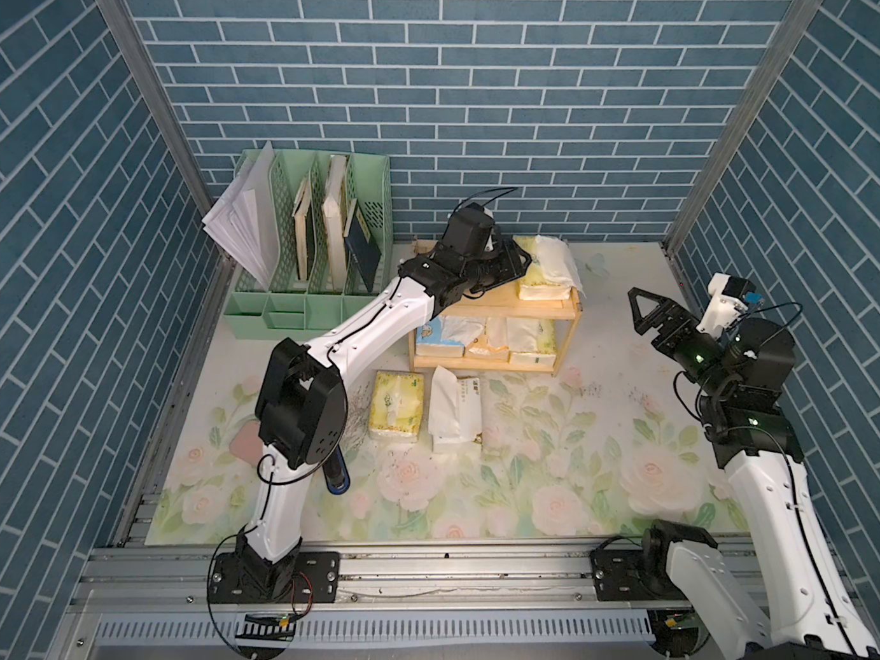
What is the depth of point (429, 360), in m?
0.985
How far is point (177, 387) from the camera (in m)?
1.026
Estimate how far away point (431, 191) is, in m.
1.153
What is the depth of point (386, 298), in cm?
60.7
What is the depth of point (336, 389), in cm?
49.7
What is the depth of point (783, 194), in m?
0.885
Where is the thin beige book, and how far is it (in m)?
(302, 206), 1.013 m
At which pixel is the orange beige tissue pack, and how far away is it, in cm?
(481, 347), 96.0 cm
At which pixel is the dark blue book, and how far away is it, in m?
(361, 241), 1.107 m
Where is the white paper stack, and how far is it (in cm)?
(244, 226), 92.9 cm
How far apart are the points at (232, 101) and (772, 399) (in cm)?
104.5
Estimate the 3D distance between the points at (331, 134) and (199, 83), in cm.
27.1
